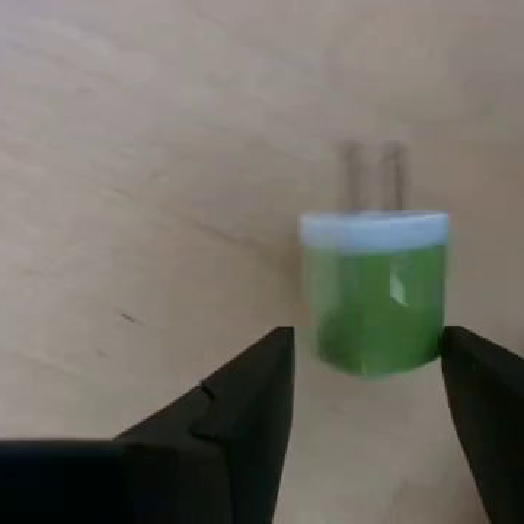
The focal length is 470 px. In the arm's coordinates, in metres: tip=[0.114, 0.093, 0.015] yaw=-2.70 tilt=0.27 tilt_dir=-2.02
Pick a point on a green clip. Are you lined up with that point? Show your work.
Green clip: pixel (374, 297)
Going straight down, the gripper lands at: (367, 344)
Gap right in the picture ~ -0.001 m
Gap up in the picture ~ 0.013 m
Picture right, in the arm's axes = (cos(yaw), sin(yaw)) = (cos(-2.70), sin(-2.70)) = (-0.904, -0.427)
Picture up, in the arm's axes = (-sin(yaw), cos(yaw)) = (0.427, -0.904)
Move = gap right * picture right + gap up * picture up = -0.001 * (-0.904, -0.427) + 0.013 * (0.427, -0.904) = (0.006, -0.011) m
Goal = tip + move = (0.114, 0.093) + (0.006, -0.011) = (0.120, 0.082) m
Distance to move = sqrt(0.006**2 + (-0.011)**2) = 0.013 m
Lined up (within 0.02 m)? 0.013 < 0.02, so yes
